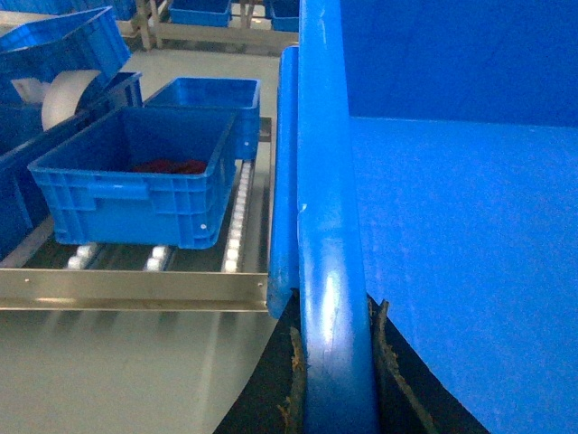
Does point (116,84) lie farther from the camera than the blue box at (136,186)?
Yes.
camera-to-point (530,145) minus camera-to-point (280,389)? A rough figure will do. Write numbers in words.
Twenty-five centimetres.
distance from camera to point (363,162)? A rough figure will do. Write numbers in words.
Thirty centimetres.
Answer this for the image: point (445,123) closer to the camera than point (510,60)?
No.
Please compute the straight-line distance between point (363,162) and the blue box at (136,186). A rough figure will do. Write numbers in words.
Forty-seven centimetres.
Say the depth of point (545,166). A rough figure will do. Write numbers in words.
Thirty-one centimetres.
